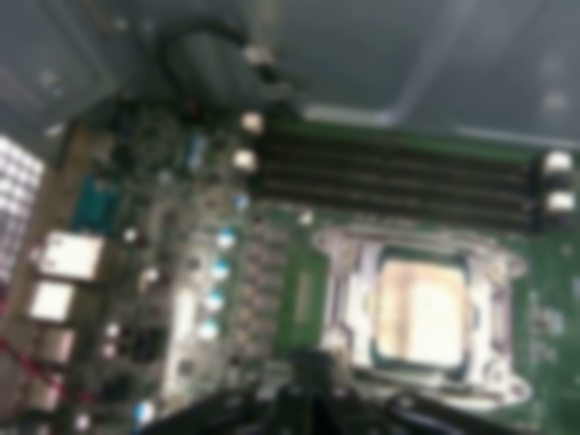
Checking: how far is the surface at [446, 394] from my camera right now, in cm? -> The distance between the lens and the surface at [446, 394] is 16.0 centimeters.
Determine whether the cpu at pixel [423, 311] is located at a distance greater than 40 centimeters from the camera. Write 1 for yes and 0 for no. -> 0
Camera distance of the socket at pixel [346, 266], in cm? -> The socket at pixel [346, 266] has a depth from the camera of 17.4 centimeters.
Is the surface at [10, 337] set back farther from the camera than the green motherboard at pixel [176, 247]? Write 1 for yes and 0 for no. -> 0
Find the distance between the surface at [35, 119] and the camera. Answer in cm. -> The camera is separated from the surface at [35, 119] by 13.5 centimeters.
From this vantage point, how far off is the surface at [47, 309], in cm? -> The image puts the surface at [47, 309] at a depth of 14.4 centimeters.
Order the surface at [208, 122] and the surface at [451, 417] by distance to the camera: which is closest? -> Measured from the camera, the closer of the surface at [208, 122] and the surface at [451, 417] is the surface at [451, 417].
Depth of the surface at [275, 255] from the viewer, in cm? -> The surface at [275, 255] has a depth from the camera of 17.3 centimeters.
